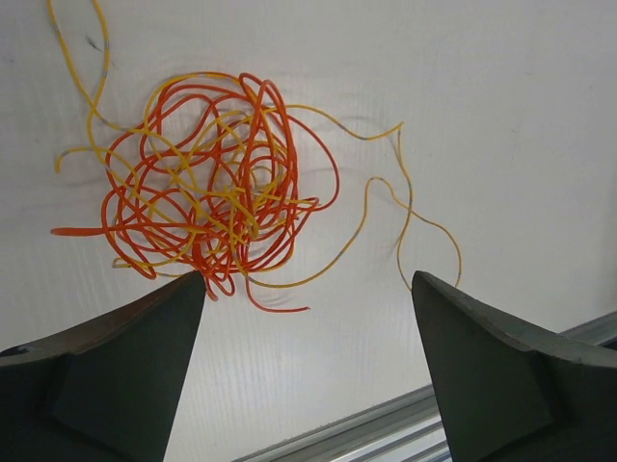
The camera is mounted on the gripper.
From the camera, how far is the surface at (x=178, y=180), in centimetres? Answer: 20.6 cm.
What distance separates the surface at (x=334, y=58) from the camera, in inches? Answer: 8.8 in.
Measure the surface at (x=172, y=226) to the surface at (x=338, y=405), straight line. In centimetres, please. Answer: 20.3 cm.
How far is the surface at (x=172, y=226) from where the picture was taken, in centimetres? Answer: 20.1 cm.
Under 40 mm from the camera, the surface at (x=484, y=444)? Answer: No.
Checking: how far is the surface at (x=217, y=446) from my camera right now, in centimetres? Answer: 26.9 cm.
